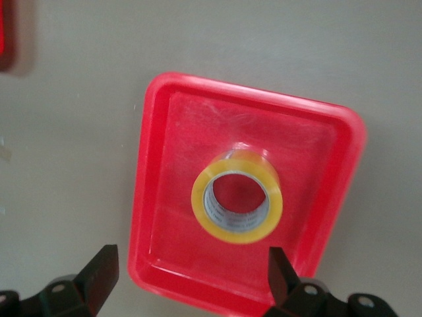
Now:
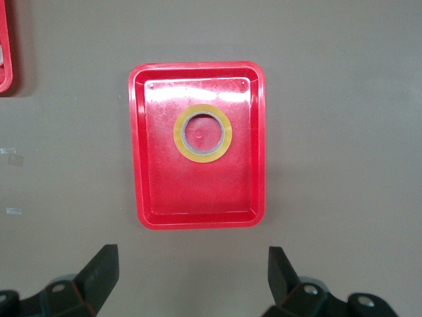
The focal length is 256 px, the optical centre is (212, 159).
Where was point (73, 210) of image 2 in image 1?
[59, 228]
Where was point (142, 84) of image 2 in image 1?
[166, 98]
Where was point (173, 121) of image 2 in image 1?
[201, 162]
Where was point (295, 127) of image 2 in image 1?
[385, 220]
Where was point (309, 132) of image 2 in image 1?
[407, 234]
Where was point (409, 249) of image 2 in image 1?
out of view
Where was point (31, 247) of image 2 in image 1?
[12, 251]
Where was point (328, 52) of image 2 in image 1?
out of view
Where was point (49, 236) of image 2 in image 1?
[30, 246]
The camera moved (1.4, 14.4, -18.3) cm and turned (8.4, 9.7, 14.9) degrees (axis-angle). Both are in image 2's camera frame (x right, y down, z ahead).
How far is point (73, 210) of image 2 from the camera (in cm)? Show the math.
Same point in image 1: (59, 228)
Lens distortion: small
Corrected for the turn = (59, 228) rotated by (-8.4, -9.7, -14.9) degrees = (14, 334)
Disparity in y = 334 - 210 = 124 px
Pixels from centre = 334 - 159 = 175 px
Depth = (focal length × move down - pixels from centre × move ahead) / disparity = (256 × 14.4 - 175 × (-18.3)) / 124 = (3686.4 - (-3202.5)) / 124 = 6888.9 / 124 = 55.6 cm
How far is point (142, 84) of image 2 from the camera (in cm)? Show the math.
Same point in image 1: (166, 98)
Lens distortion: small
Corrected for the turn = (166, 98) rotated by (-8.4, -9.7, -14.9) degrees = (111, 154)
Disparity in y = 154 - 84 = 70 px
Pixels from centre = 154 - 159 = -5 px
Depth = (focal length × move down - pixels from centre × move ahead) / disparity = (256 × 14.4 - (-5) × (-18.3)) / 70 = (3686.4 - 91.5) / 70 = 3594.9 / 70 = 51.4 cm
